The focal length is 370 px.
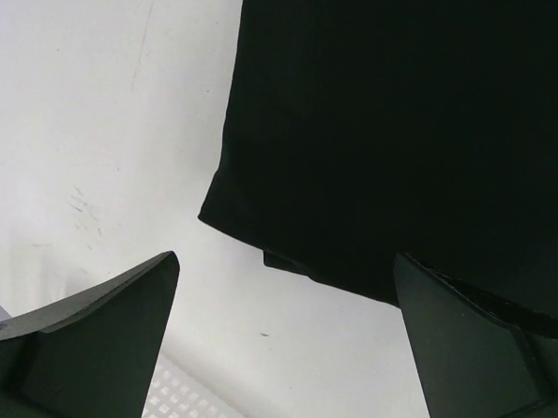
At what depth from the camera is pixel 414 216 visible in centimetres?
16.4

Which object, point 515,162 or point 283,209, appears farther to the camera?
point 283,209

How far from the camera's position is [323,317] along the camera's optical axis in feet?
0.817

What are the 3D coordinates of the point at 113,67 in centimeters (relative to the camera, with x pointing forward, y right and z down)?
(25.9, -11.6, -9.9)

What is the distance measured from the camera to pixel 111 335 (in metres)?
0.096

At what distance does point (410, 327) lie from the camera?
0.129 m

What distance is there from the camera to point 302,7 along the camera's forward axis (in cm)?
17.5

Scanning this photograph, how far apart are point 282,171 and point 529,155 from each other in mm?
113

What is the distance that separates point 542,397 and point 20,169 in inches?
16.78

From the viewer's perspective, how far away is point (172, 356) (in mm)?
346

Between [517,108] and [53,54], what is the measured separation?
310 mm

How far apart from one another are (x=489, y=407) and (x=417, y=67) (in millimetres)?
136

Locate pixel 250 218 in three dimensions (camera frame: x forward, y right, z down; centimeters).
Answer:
(20.9, -1.6, 0.6)

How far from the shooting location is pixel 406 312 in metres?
0.132

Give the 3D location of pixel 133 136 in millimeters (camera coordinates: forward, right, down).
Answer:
(273, -107, -53)

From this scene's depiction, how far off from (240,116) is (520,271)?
15.6cm

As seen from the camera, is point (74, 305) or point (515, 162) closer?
point (74, 305)

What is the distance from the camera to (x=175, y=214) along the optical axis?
280 millimetres

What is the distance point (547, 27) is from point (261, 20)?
12.4 centimetres

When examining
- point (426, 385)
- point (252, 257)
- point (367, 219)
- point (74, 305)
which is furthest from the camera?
point (252, 257)

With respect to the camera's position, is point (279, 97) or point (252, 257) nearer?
point (279, 97)

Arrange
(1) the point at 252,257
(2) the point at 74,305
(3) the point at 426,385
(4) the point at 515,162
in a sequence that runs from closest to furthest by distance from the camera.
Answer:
(2) the point at 74,305 → (3) the point at 426,385 → (4) the point at 515,162 → (1) the point at 252,257

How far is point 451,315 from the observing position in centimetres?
9.5
